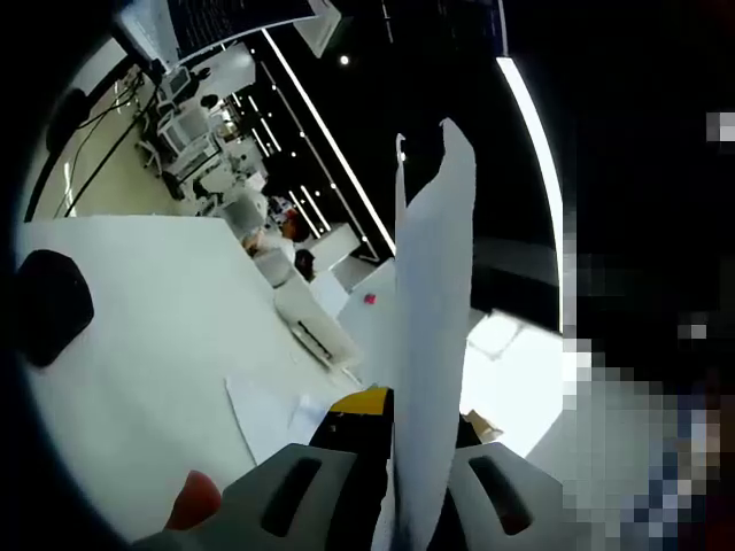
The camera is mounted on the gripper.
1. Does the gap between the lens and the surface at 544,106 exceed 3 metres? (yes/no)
No.
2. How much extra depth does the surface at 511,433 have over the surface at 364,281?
That's about 0.64 metres.
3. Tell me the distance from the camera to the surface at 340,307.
It's about 1.24 metres away.
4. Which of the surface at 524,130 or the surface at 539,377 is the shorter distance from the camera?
That's the surface at 524,130.
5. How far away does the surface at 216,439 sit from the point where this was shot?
About 0.14 metres.
